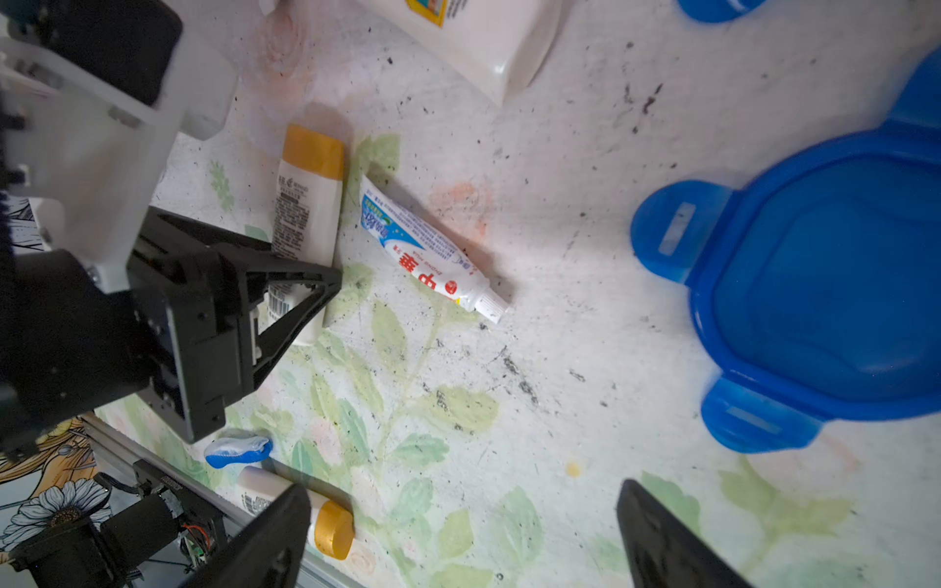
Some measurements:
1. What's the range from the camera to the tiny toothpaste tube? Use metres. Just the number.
0.168
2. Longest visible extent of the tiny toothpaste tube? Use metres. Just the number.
0.096
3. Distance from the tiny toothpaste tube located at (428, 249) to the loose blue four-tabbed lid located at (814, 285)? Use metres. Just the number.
0.149
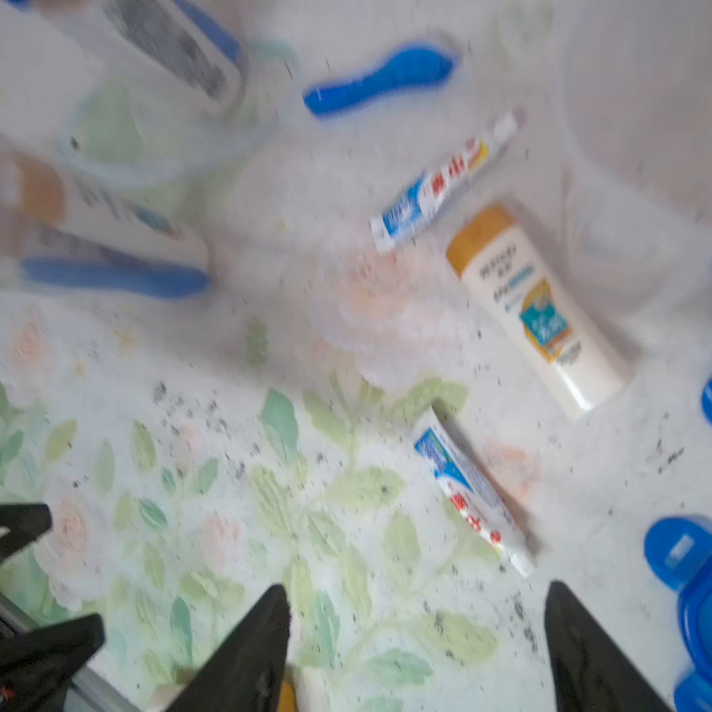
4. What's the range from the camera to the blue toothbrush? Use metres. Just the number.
0.263
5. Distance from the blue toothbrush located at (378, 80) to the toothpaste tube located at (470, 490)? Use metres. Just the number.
0.252
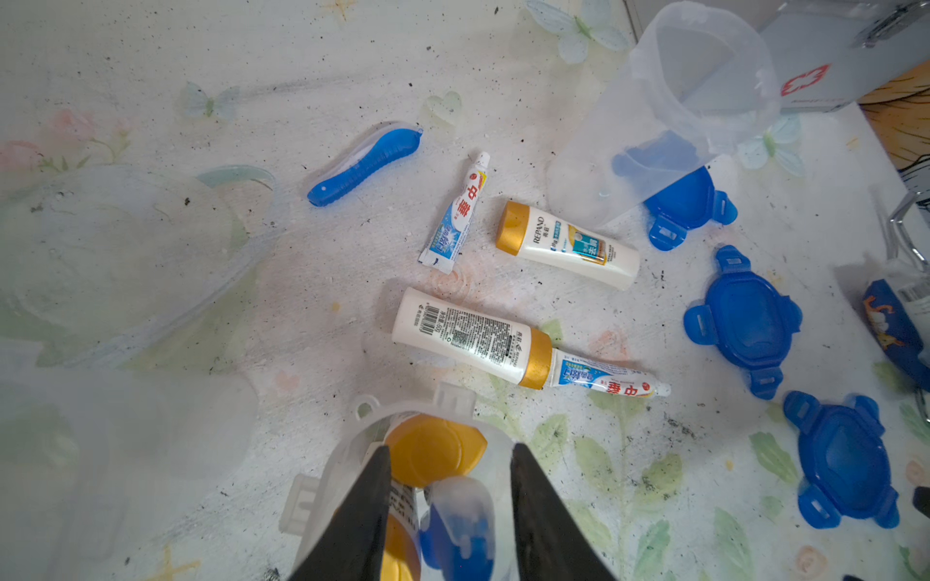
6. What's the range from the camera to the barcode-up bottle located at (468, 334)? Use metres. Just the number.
0.229
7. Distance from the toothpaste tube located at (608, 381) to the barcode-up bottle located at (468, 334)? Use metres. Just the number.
0.115
